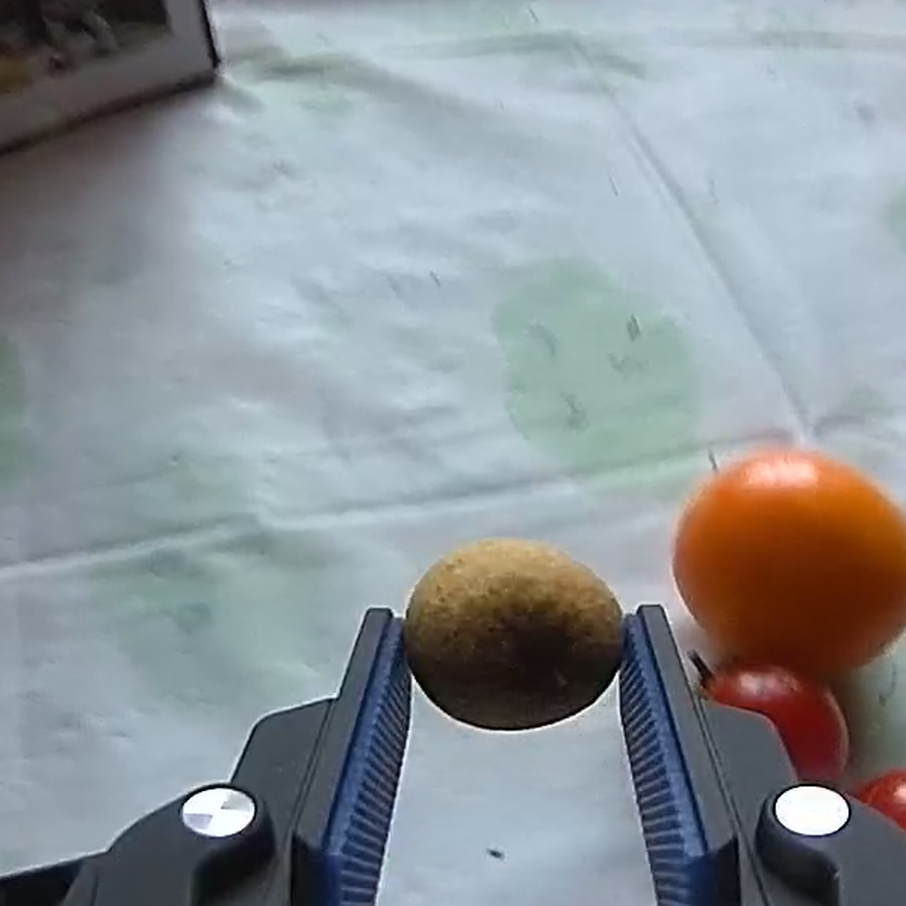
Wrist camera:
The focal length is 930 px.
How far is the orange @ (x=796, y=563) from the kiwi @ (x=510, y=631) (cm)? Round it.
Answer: 5
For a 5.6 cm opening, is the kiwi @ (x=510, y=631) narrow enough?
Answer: yes
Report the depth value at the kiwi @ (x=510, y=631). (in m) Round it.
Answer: 0.11
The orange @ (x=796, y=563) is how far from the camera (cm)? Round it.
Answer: 14
